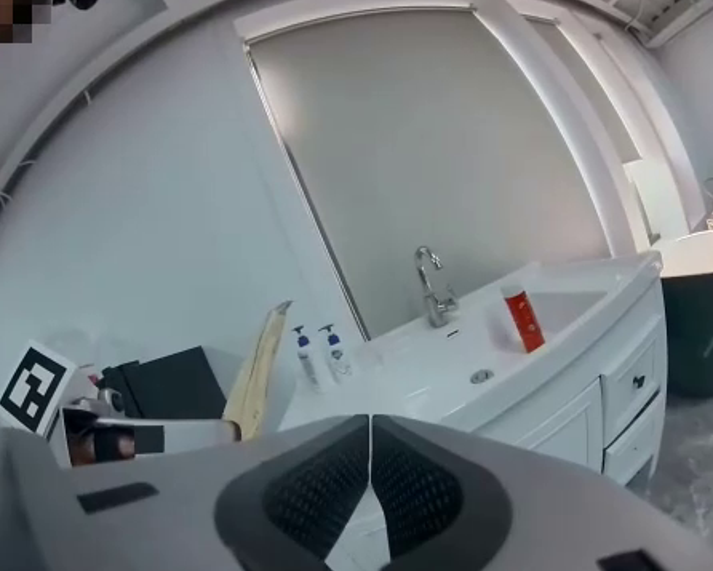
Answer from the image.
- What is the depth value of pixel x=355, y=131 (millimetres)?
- 941 millimetres
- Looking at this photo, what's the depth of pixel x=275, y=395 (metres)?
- 0.750 metres
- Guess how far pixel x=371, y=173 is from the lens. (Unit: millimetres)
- 937 millimetres
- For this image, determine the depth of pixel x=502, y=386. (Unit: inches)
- 11.8 inches
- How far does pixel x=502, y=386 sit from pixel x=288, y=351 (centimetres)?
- 63.1 centimetres
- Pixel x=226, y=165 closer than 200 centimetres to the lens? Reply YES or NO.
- YES
